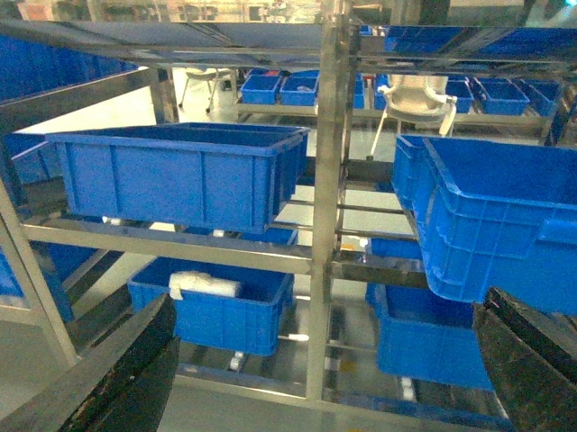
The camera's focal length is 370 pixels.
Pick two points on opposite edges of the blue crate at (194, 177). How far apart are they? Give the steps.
Real span ≈ 44.2 cm
Endpoints: (63, 171), (274, 182)
Span in pixels = √((274 − 63)² + (182 − 171)²) = 211 px
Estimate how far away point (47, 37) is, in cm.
70.1
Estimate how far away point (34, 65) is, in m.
0.893
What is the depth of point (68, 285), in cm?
100.6
